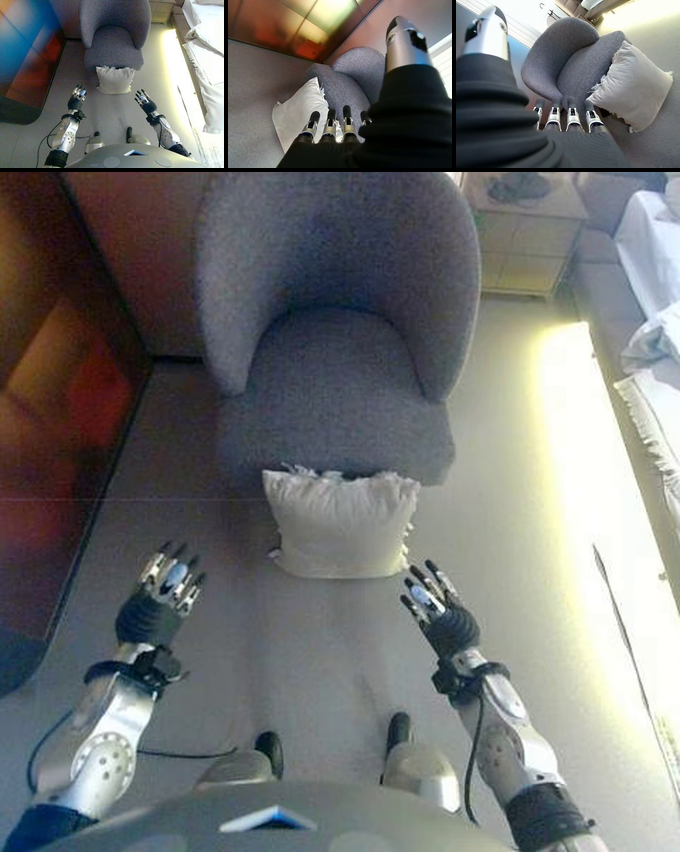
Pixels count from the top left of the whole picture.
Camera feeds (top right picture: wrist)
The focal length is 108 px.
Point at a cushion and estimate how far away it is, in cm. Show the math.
Position in the image: (635, 90)
Edges: (615, 114), (651, 61)
Apparent size = √((651 - 615)² + (114 - 61)²) = 64 px
Actual size ≈ 35.2 cm
Distance = focal length × actual size / apparent size = 108 × 35.2 / 64 = 59.4 cm
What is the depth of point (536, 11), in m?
1.951
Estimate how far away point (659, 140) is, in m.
0.596
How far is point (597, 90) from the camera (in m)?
0.657
